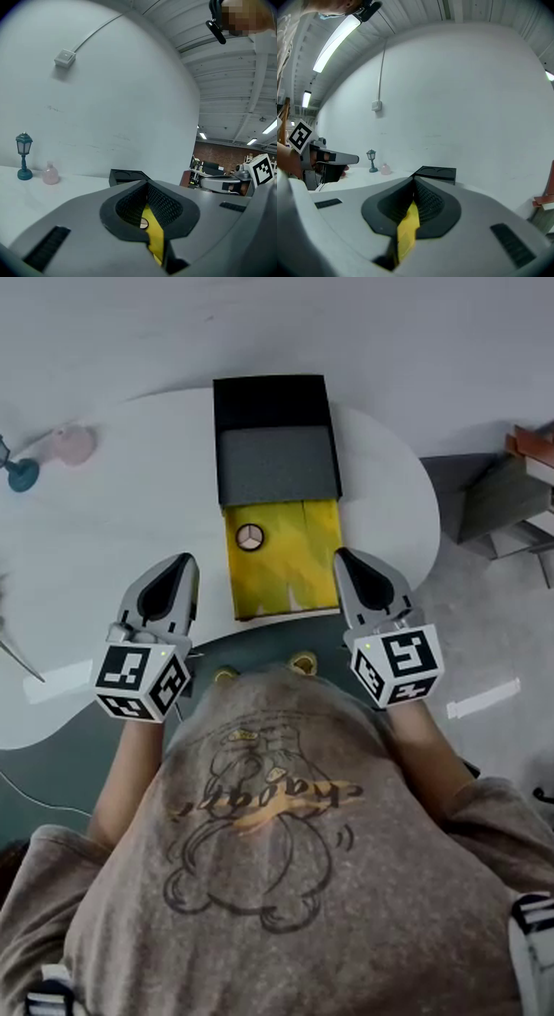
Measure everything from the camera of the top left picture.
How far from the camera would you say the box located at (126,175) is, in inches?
That's 16.2 inches.
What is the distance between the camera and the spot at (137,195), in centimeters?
Looks like 8.1 centimeters.
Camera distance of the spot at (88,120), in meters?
Somewhere near 0.401 meters.
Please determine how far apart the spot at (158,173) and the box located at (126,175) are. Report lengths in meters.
Estimated: 0.490 meters.
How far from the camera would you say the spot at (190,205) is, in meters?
Close to 0.044 meters.
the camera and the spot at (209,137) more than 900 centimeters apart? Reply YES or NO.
NO
